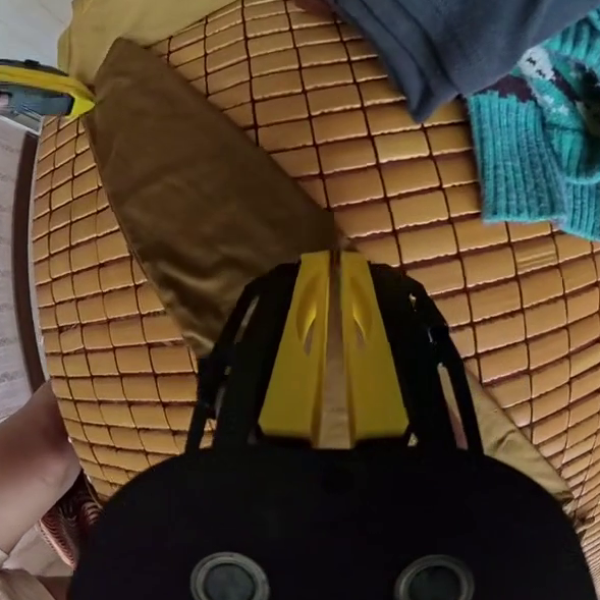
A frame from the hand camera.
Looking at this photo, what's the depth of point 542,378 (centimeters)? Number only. 17
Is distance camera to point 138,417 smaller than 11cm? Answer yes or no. No
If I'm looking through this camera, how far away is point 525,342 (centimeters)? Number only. 17
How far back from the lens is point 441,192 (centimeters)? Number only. 17
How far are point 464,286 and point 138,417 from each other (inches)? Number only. 12
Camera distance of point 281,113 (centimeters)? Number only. 18
